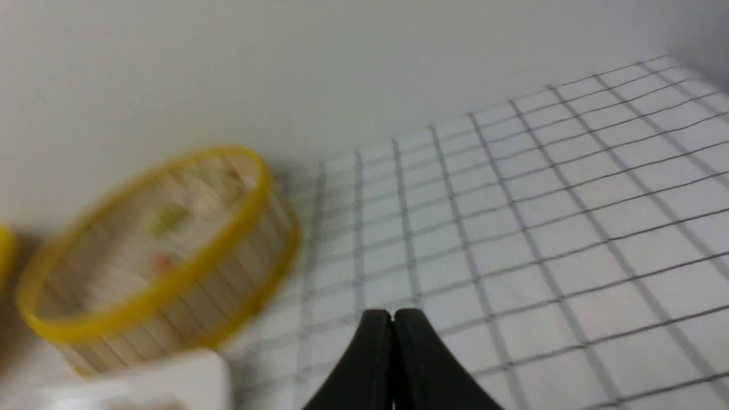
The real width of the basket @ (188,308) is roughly 0.215 m.
